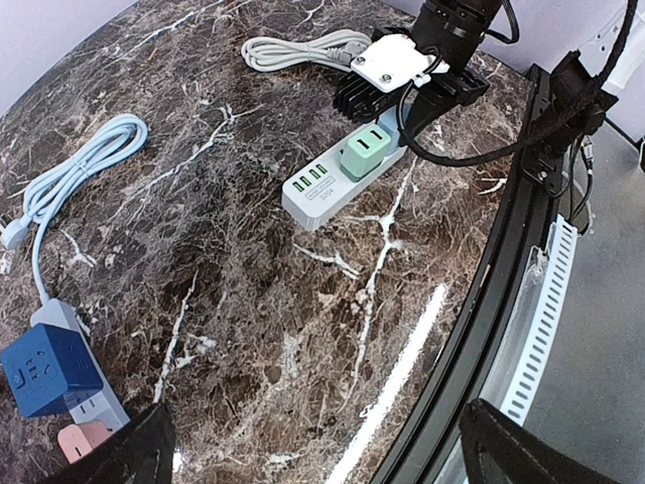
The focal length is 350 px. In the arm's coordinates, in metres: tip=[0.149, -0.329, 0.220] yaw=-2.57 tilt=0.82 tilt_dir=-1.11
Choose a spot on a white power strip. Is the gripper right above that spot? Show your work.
White power strip: at (318, 191)
Spot straight below the gripper: (293, 395)
Error right in the picture ≈ 0.021 m
Error up in the picture ≈ 0.185 m
Picture right, in the arm's axes = (cos(yaw), sin(yaw)) = (cos(-2.57), sin(-2.57)) = (-0.841, -0.541)
Picture up, in the arm's axes = (-sin(yaw), cos(yaw)) = (0.541, -0.841)
Move = error right · picture right + error up · picture up = 0.021 · (-0.841, -0.541) + 0.185 · (0.541, -0.841) = (0.082, -0.167) m
Target = tip + move = (0.149, -0.329) + (0.082, -0.167) = (0.231, -0.496) m
Distance to move = √(0.082² + (-0.167)²) = 0.186 m
Lined up (within 0.02 m)? 0.186 ≥ 0.02, so no
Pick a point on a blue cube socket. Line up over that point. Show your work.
Blue cube socket: at (52, 375)
Spot straight below the gripper: (293, 395)
Error right in the picture ≈ -0.184 m
Error up in the picture ≈ -0.001 m
Picture right, in the arm's axes = (cos(yaw), sin(yaw)) = (cos(-2.57), sin(-2.57)) = (-0.841, -0.541)
Picture up, in the arm's axes = (-sin(yaw), cos(yaw)) = (0.541, -0.841)
Move = error right · picture right + error up · picture up = -0.184 · (-0.841, -0.541) + (-0.001) · (0.541, -0.841) = (0.154, 0.100) m
Target = tip + move = (0.149, -0.329) + (0.154, 0.100) = (0.303, -0.229) m
Distance to move = √(0.154² + 0.100²) = 0.184 m
Lined up before moving (within 0.02 m)? 0.184 ≥ 0.02, so no
